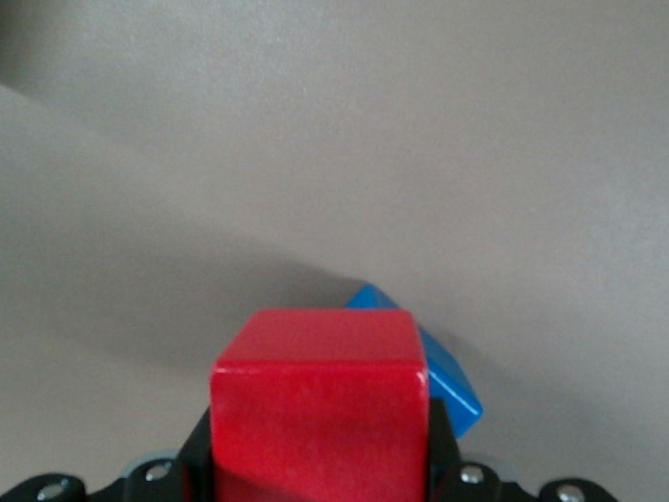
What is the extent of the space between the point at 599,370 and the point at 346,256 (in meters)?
0.12

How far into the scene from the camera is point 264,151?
0.691ft

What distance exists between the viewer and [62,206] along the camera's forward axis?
0.22 metres

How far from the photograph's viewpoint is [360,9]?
0.661 feet

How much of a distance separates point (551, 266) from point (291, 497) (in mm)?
139

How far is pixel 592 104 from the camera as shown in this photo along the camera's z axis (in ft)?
0.67

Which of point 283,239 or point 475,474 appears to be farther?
point 283,239

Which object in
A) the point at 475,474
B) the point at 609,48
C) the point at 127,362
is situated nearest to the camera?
the point at 475,474

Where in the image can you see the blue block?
(434, 370)

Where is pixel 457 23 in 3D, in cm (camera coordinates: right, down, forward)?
(4.7, -8.7, 20.1)

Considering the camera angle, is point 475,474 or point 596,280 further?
point 596,280

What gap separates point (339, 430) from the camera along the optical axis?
12.5cm

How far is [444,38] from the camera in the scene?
20.2 centimetres

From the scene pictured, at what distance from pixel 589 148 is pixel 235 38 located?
0.14m

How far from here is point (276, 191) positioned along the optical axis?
0.21 m

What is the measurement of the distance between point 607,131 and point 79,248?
21.2 cm

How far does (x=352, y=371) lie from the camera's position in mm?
124

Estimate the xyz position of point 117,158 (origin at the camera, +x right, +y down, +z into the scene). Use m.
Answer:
(-0.083, -0.036, 0.213)

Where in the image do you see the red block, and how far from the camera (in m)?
(319, 430), 0.125 m
